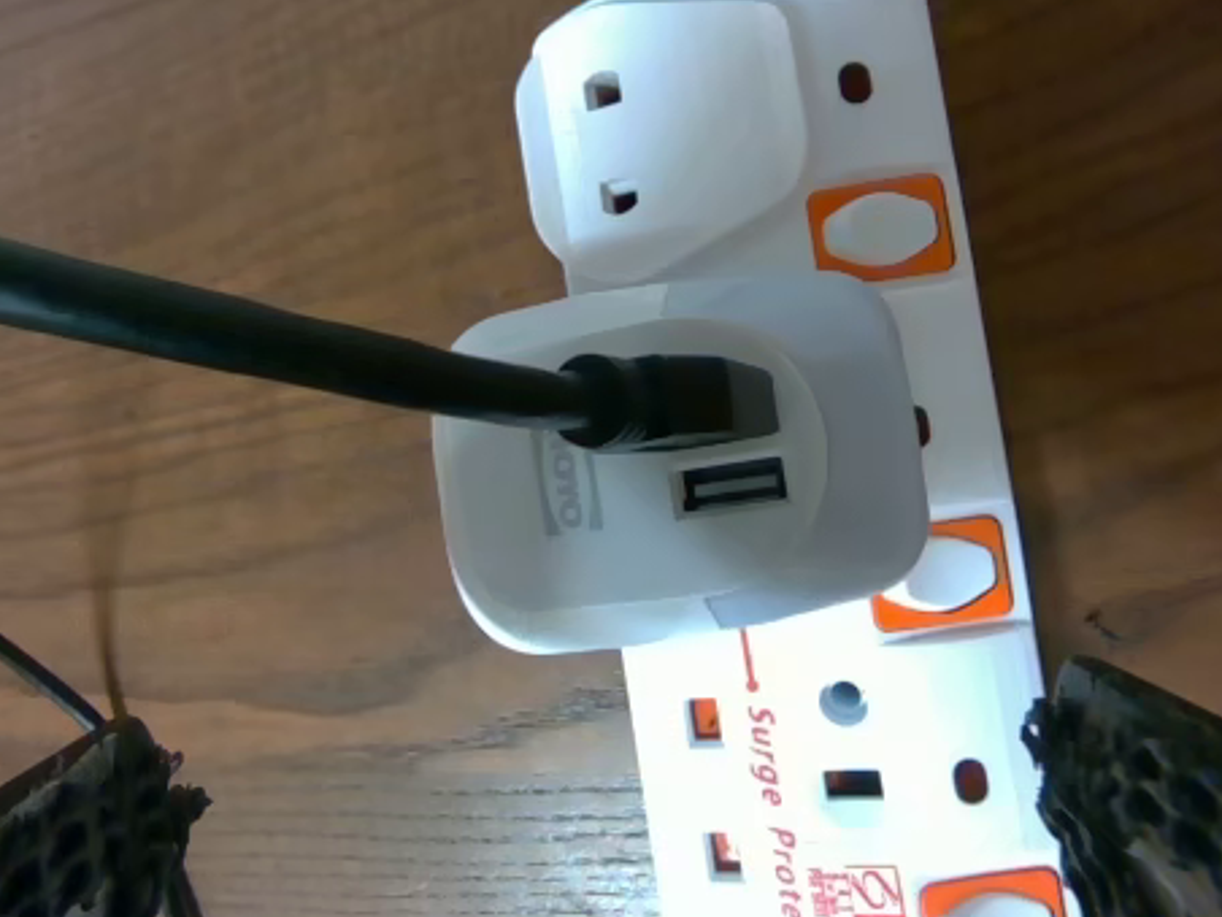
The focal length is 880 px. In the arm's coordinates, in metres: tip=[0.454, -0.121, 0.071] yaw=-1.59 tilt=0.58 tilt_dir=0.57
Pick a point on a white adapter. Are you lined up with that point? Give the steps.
White adapter: pixel (620, 547)
Going straight down, the gripper lands at: (684, 669)
Gap right in the image ≈ 0.000 m
Gap up in the image ≈ 0.022 m
Image right, in the arm's axes = (cos(yaw), sin(yaw)) = (cos(-1.59), sin(-1.59)) = (-0.019, -1.000)
Image up, in the arm's axes = (-sin(yaw), cos(yaw)) = (1.000, -0.019)
Move = gap right × image right + gap up × image up = 0.000 × (-0.019, -1.000) + 0.022 × (1.000, -0.019) = (0.022, 0.000) m
Goal = tip + move = (0.454, -0.121) + (0.022, 0.000) = (0.476, -0.121) m
Length of the move = √(0.022² + 0.000²) = 0.022 m
Lined up (within 0.02 m)? 0.022 ≥ 0.02, so no
